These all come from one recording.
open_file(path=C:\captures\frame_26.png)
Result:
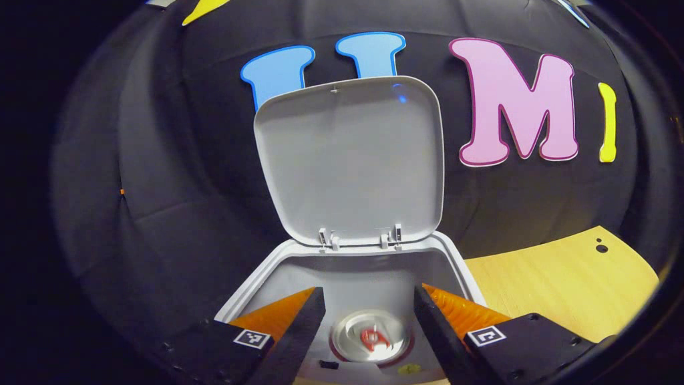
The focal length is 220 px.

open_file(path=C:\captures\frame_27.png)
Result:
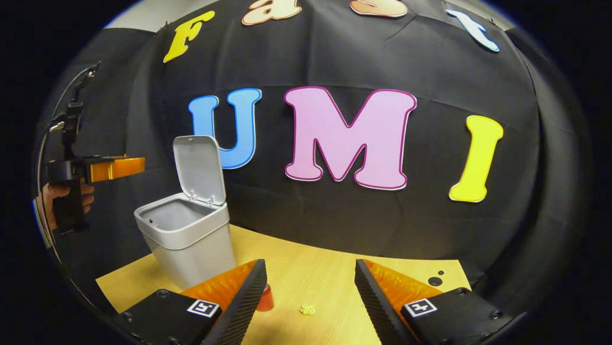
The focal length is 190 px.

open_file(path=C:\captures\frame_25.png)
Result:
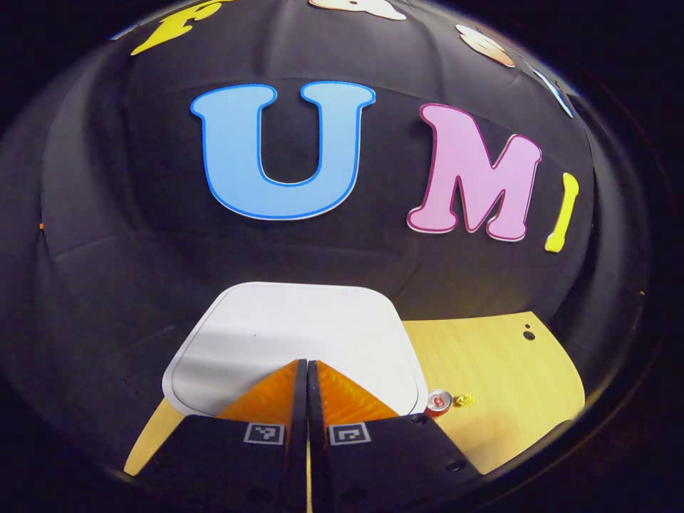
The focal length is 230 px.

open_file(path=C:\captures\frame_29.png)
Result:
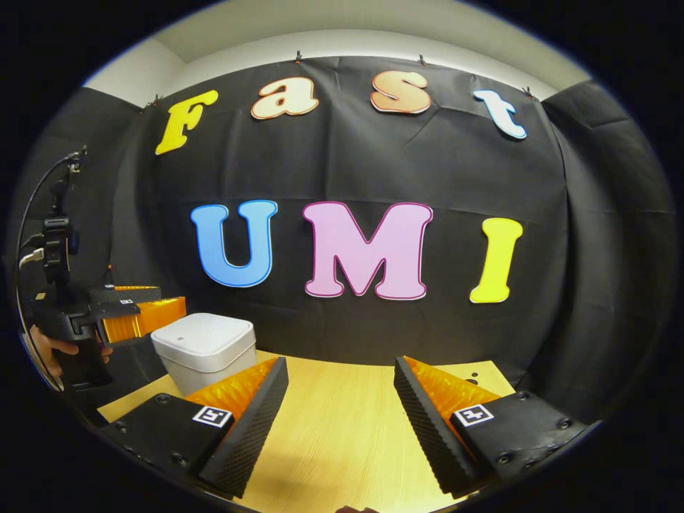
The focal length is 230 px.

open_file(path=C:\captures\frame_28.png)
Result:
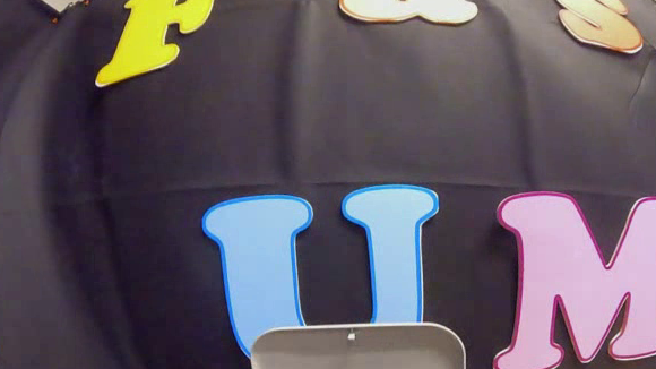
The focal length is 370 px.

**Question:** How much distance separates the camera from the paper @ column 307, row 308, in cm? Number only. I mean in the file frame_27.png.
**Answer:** 37.3

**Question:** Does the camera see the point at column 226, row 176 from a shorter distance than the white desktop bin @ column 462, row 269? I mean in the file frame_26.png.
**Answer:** No

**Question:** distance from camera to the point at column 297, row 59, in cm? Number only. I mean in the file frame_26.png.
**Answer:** 34.2

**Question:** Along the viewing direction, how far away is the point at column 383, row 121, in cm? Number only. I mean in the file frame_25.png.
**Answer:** 35.1

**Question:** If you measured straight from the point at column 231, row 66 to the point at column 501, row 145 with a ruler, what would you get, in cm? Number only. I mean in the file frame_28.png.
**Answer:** 45.7

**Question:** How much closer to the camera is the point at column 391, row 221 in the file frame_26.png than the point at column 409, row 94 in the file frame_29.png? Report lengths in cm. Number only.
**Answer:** 29.1

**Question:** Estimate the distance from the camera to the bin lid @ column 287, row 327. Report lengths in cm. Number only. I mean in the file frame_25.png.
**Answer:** 20.8

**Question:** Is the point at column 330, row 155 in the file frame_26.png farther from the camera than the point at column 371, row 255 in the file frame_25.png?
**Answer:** No

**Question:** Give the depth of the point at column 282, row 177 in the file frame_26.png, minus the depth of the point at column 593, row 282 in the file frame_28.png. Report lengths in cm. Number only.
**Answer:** -18.9

